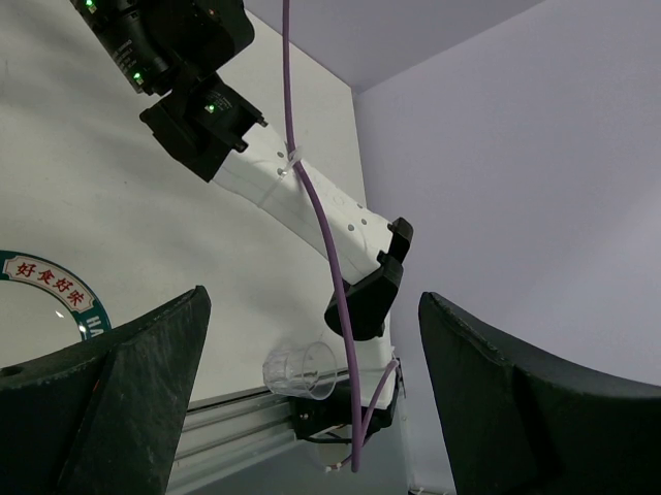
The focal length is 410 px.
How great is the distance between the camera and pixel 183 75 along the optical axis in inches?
12.92

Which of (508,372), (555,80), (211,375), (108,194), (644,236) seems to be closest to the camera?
(508,372)

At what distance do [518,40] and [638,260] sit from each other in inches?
20.44

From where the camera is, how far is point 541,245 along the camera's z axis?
0.807 m

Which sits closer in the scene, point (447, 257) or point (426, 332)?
point (426, 332)

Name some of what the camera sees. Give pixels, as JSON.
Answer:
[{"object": "clear glass", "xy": [300, 369]}]

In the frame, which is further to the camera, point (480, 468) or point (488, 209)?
point (488, 209)

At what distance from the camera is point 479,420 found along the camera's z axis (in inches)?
3.53

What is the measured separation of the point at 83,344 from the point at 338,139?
0.912m

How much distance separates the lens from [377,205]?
1.042 metres

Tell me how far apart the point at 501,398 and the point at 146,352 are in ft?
0.270

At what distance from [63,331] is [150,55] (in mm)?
289

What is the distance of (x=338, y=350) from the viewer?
789 millimetres

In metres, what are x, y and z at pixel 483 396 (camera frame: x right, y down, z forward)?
(0.033, 0.032, 0.087)

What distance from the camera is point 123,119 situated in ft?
1.715

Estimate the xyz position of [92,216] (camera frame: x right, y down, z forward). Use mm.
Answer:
(-275, -40, 466)

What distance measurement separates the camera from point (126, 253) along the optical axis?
0.491 metres

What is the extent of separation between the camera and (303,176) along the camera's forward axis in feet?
1.245
